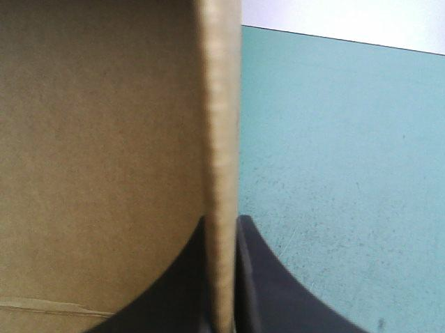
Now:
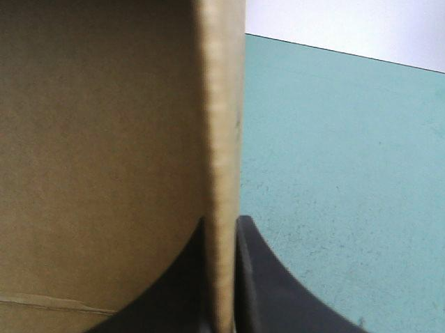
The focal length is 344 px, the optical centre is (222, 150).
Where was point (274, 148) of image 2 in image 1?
[291, 143]
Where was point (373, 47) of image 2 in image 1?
[397, 36]
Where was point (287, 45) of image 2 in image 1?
[302, 38]
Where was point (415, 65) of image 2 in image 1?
[443, 52]
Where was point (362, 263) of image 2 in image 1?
[383, 262]
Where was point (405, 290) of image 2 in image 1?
[430, 291]
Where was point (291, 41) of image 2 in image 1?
[307, 33]
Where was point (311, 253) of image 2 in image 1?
[328, 251]
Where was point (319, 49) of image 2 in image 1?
[338, 40]
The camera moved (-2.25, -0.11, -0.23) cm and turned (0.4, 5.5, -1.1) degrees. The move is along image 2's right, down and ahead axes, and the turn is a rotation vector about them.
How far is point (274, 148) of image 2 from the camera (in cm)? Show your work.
Same point in image 1: (291, 143)
Lens distortion: small
With the camera's turn undone = (291, 143) rotated by (-0.4, -5.5, 1.1) degrees = (257, 146)
Shift in x = 257 - 274 = -17 px
Pixels from centre = 257 - 222 = 35 px
Depth = (focal length * move right - pixels from centre * move ahead) / shift = (344 * (-2.25) - 35 * (-0.23)) / (-17) = (-774 - (-8.05)) / (-17) = -765.95 / (-17) = 45.1 cm
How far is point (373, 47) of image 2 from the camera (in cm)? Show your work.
Same point in image 1: (397, 36)
Lens distortion: small
With the camera's turn undone = (397, 36) rotated by (-0.4, -5.5, 1.1) degrees = (359, 46)
Shift in x = 359 - 373 = -14 px
Pixels from centre = 359 - 222 = 137 px
Depth = (focal length * move right - pixels from centre * move ahead) / shift = (344 * (-2.25) - 137 * (-0.23)) / (-14) = (-774 - (-31.51)) / (-14) = -742.49 / (-14) = 53.0 cm
